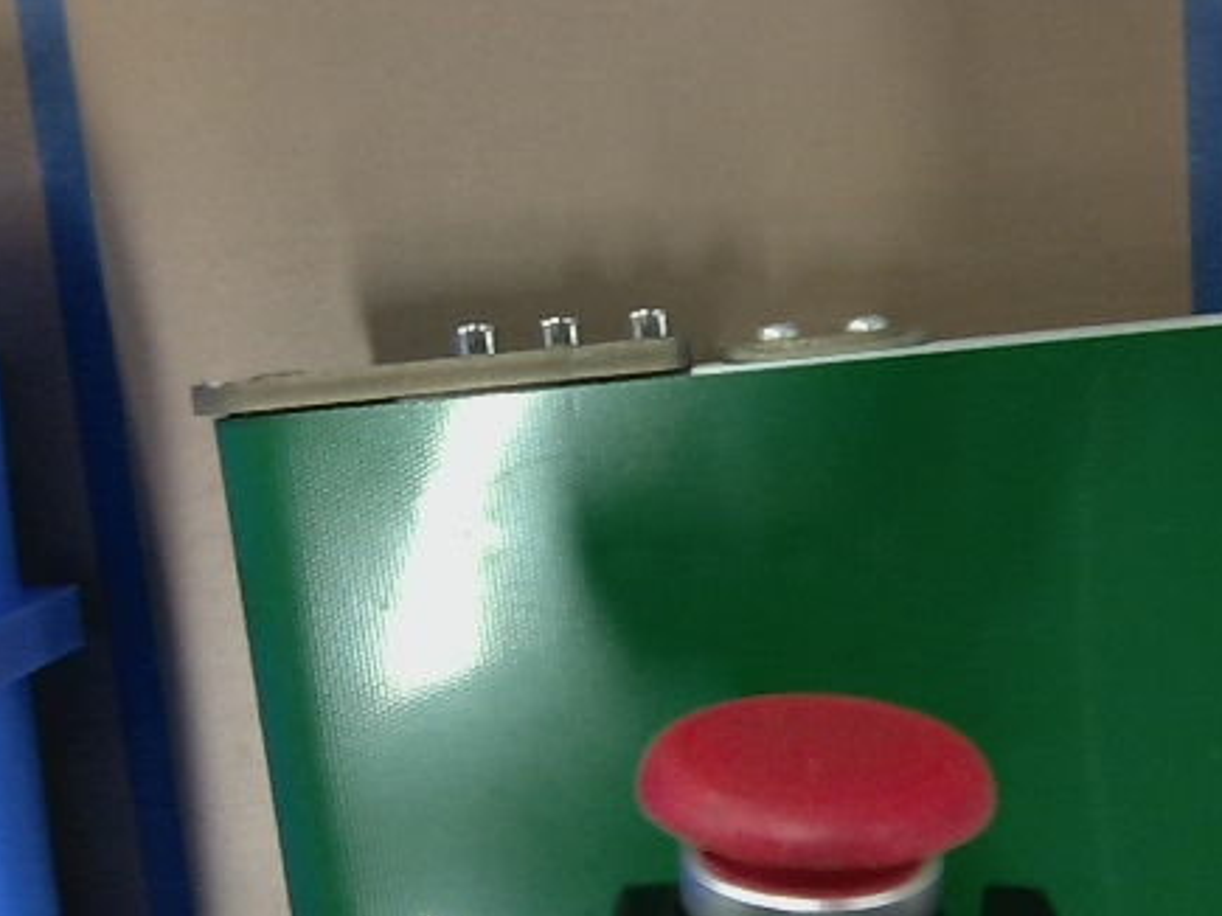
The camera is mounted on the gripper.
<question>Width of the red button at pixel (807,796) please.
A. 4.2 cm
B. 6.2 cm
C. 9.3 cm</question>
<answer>A. 4.2 cm</answer>
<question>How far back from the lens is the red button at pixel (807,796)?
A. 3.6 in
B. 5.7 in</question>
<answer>B. 5.7 in</answer>
